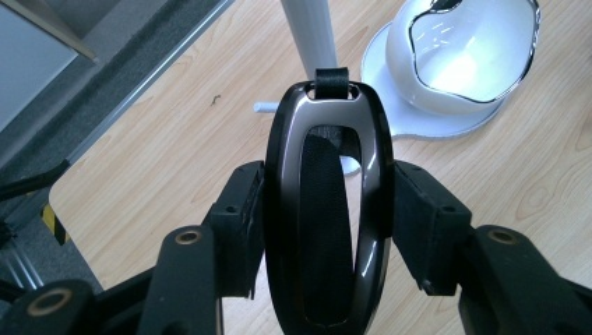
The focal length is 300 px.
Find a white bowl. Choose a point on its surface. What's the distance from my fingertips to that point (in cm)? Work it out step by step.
Where the fingertips would meet: at (322, 187), depth ≈ 11.4 cm
White bowl: at (461, 43), depth ≈ 33.6 cm
Ahead = object depth - fingertip depth = 33.6 - 11.4 = 22.2 cm
Right of the fingertips ≈ 17.5 cm
Down from the fingertips ≈ -14.6 cm
Straight-line distance = √(ahead² + right² + down²) = √(22.2² + 17.5² + (-14.6)²) = 31.8 cm
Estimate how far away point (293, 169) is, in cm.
9.7
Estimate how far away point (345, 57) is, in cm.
39.2
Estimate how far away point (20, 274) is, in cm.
111.5
